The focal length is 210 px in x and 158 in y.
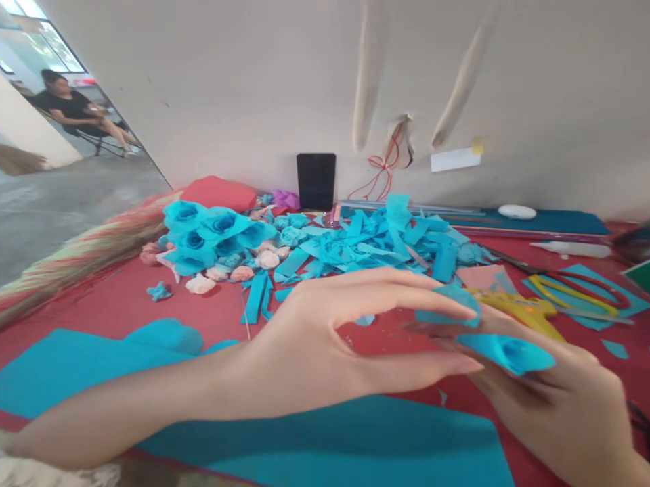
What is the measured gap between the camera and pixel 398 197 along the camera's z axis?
37.7cm

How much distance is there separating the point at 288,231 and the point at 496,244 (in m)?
0.381

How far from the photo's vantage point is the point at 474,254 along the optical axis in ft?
1.199

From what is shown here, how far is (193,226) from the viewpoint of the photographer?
0.959 feet

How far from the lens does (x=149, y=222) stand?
1.342 ft

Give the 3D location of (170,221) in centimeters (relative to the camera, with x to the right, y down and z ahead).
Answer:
(-21.1, -4.0, 28.5)

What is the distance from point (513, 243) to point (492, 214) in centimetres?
9.9

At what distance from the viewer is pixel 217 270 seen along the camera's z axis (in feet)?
1.066

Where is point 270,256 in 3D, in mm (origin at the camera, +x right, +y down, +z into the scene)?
(-88, 27, 340)

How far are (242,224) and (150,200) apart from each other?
1.075 ft

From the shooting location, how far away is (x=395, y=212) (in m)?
0.372

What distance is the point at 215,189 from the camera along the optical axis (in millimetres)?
393

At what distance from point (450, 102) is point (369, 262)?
0.333 m

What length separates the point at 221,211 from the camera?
30.5 centimetres

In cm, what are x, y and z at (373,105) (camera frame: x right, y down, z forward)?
(7.4, -28.1, 32.7)

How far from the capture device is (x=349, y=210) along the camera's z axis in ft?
1.493

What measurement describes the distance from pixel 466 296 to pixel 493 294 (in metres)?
0.264

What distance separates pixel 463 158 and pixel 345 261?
0.313 m
